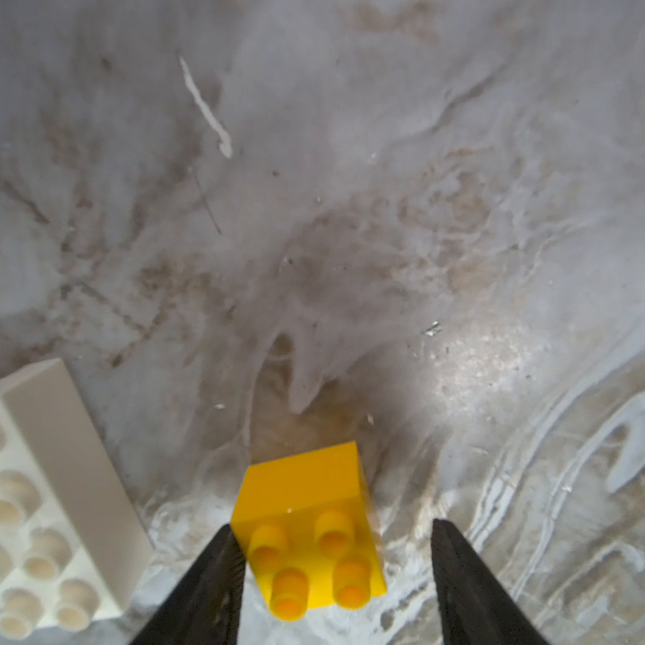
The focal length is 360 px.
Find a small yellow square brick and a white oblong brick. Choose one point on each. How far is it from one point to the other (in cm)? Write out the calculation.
Small yellow square brick: at (309, 537), depth ≈ 8.8 cm
White oblong brick: at (14, 503), depth ≈ 8.2 cm
Gap in the image plane ≈ 6.7 cm
Depth gap = 8.8 − 8.2 = 0.6 cm
Straight-line distance = √(gap in the image plane² + depth gap²) = √(6.7² + 0.6²) = 6.7 cm
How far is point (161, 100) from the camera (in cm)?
7.5
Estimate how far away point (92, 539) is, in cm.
9.2
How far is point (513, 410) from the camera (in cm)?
9.9
